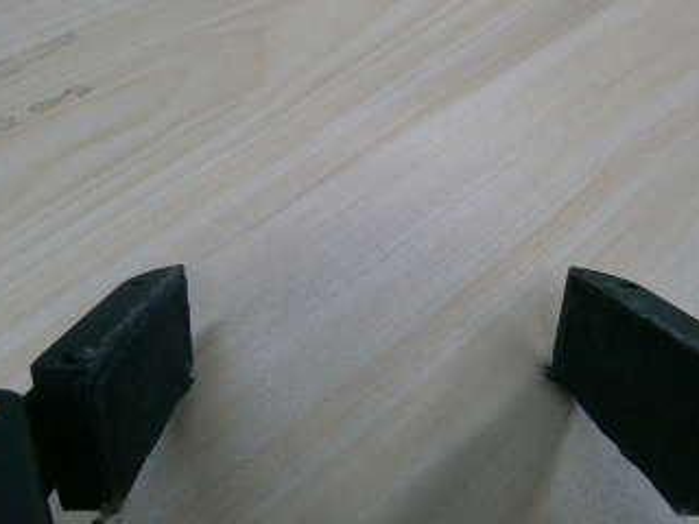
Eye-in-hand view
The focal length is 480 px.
Order the spot at pixel 84,149 and the spot at pixel 494,407 by distance to the camera: which is closest?

spot at pixel 494,407

which of the spot at pixel 328,173 and the spot at pixel 293,501 does the camera see from farther away

spot at pixel 328,173

How far away does the spot at pixel 455,494 sit from the point where this was shot? (Unit: cm) Number only.

9.7

